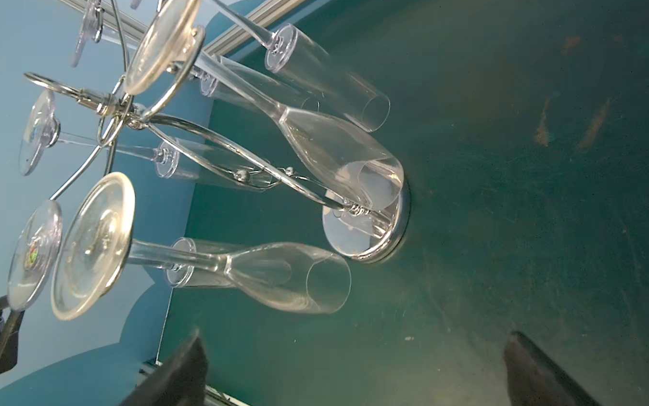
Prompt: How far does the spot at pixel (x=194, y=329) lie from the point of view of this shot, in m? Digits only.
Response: 0.715

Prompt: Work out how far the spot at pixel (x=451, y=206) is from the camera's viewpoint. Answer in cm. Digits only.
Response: 38.3

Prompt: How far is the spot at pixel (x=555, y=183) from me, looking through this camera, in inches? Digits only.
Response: 12.3

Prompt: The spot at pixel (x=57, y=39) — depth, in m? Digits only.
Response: 0.735

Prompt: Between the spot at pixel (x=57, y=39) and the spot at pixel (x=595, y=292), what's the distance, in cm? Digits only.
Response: 104.0

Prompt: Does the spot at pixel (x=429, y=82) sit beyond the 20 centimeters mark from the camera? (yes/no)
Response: yes

